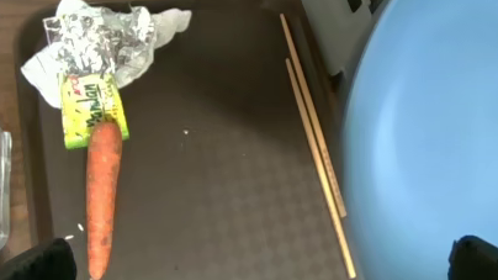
Question: If the gripper's shell got scuffed by the carrot, which side, left or right in the camera's view, would the scuff least likely be on?
Answer: right

Question: If the photo is rotated 90 degrees clockwise, which ends up farther left: the carrot or the yellow packet at x=91, y=105?
Answer: the carrot

Question: Suppose a robot must pull the yellow packet at x=91, y=105, not push it, so it lines up with the image centre. Which side of the yellow packet at x=91, y=105 should the gripper hold, left or right?
Answer: right

Question: After a quarter turn to the left, which edge would the yellow packet at x=91, y=105 be closer to, the top or bottom?
Answer: bottom

